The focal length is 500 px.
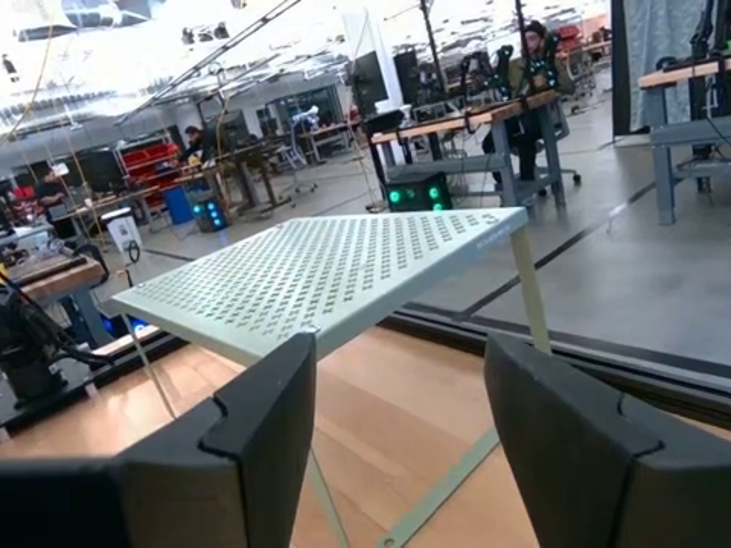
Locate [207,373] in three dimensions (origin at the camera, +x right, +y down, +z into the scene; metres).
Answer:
(-0.198, 0.125, 0.618)

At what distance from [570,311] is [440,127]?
1552 mm

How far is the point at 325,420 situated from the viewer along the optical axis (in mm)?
456

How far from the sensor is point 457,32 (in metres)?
4.005

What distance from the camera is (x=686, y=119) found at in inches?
110.01

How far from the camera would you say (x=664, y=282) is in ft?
7.353

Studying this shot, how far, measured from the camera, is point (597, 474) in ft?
0.217

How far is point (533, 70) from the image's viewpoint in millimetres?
3318

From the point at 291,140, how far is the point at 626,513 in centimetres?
493.0

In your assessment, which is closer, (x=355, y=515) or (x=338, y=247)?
(x=355, y=515)

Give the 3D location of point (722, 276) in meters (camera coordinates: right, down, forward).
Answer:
(1.564, 0.010, 2.161)

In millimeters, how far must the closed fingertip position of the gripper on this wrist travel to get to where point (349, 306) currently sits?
171

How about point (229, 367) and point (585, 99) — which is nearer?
point (229, 367)

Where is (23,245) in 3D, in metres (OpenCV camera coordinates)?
(-1.559, -0.128, 2.218)

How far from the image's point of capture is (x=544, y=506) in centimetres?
8.1

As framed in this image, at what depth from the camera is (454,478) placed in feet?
1.129

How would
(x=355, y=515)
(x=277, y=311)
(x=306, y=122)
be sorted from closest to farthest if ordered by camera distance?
1. (x=277, y=311)
2. (x=355, y=515)
3. (x=306, y=122)

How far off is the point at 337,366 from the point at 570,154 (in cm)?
519.4

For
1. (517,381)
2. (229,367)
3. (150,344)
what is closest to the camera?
(517,381)

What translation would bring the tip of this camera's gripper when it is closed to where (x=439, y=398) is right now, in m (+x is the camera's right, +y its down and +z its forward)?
(0.056, 0.092, 0.331)

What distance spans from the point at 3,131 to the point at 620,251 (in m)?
4.668

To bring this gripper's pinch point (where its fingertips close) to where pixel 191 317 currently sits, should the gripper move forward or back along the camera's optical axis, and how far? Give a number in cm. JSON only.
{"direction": "forward", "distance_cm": 23.0}

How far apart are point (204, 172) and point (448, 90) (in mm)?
2450

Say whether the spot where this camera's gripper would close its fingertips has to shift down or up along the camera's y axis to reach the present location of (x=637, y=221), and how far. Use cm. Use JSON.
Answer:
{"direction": "up", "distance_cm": 33.9}

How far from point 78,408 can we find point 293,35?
14.840 ft

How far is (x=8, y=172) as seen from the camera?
4109mm

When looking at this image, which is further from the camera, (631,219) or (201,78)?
(201,78)
